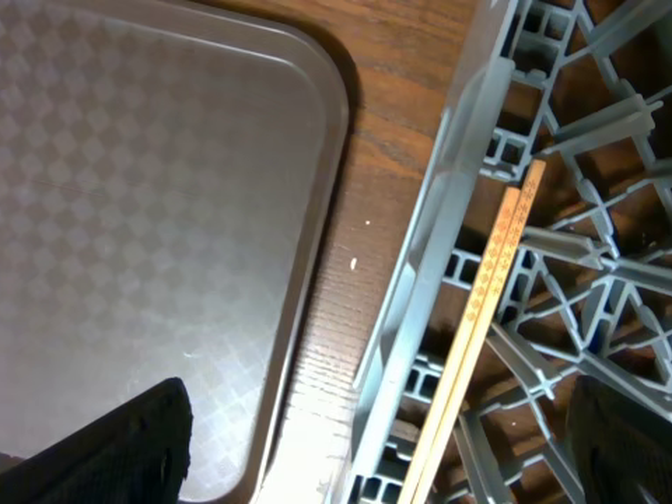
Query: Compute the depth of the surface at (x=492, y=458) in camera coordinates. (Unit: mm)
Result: 201 millimetres
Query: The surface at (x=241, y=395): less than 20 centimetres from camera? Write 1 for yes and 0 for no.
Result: 0
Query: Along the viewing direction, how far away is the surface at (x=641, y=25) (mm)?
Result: 201 millimetres
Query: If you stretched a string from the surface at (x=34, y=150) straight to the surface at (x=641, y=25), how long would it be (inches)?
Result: 13 inches
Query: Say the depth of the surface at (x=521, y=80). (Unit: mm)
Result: 231 millimetres
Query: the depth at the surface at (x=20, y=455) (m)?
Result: 0.30 metres
